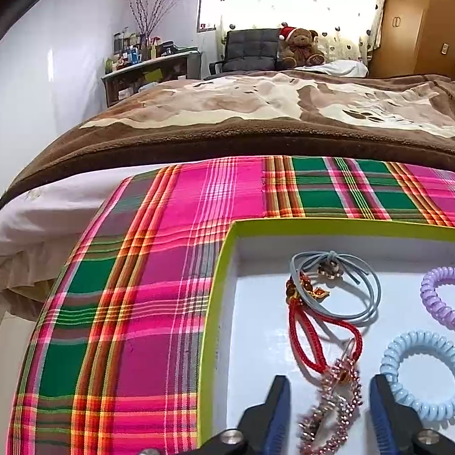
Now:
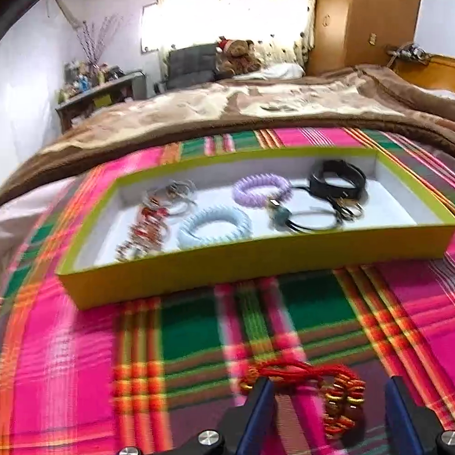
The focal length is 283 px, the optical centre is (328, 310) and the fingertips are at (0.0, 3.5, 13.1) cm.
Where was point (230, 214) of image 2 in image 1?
[441, 345]
